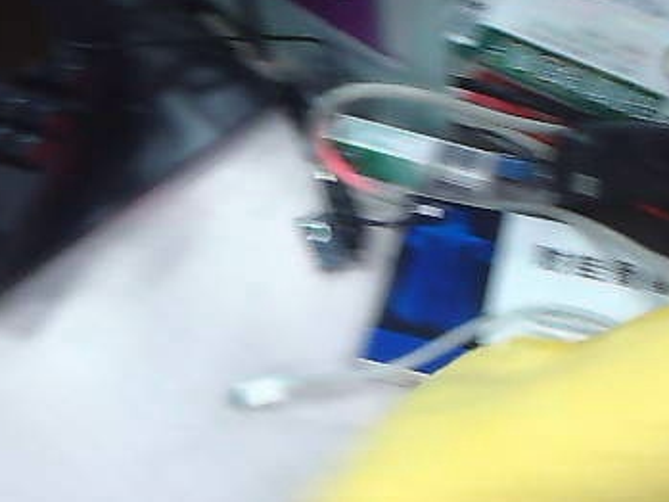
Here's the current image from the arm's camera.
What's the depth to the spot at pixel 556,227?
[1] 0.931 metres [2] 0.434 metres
[2]

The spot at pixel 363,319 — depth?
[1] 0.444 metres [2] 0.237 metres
[1]

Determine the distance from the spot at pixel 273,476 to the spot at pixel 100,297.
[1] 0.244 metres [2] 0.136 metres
[2]

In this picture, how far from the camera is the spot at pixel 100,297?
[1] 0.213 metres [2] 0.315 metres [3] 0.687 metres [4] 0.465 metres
[4]

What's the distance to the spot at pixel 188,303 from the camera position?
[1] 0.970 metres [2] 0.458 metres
[2]

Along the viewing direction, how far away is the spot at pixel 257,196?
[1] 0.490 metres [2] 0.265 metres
[1]

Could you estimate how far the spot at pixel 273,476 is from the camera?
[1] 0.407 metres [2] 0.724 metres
[1]

